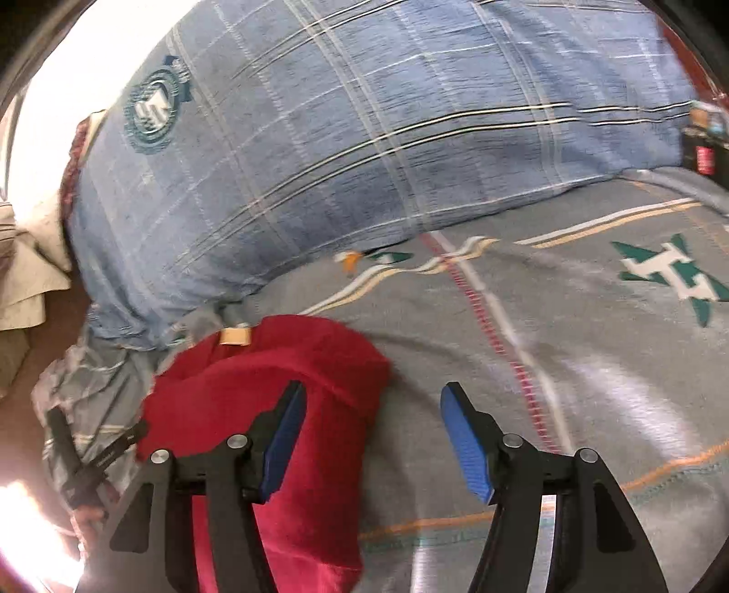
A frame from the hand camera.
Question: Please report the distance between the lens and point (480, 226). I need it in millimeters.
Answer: 235 mm.

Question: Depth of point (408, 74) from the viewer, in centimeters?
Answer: 18 cm.

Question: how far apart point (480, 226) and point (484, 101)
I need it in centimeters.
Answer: 12 cm.

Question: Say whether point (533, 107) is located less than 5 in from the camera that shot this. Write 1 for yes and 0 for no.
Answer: 0

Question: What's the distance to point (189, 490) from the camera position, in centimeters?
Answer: 6 cm.

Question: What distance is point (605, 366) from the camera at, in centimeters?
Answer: 10 cm.

